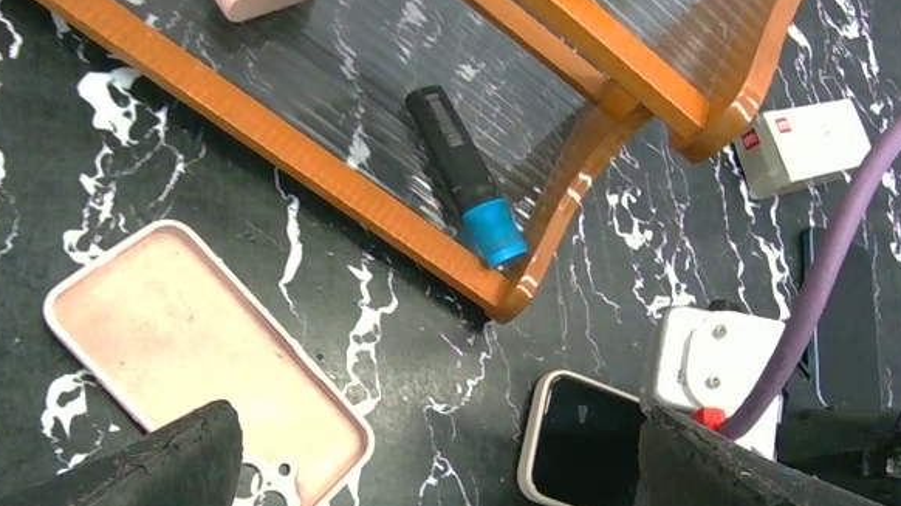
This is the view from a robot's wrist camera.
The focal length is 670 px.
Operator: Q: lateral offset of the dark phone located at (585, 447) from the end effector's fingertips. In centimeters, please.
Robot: right by 7.9
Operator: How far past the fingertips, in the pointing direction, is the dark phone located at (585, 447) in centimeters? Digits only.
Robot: 11.1
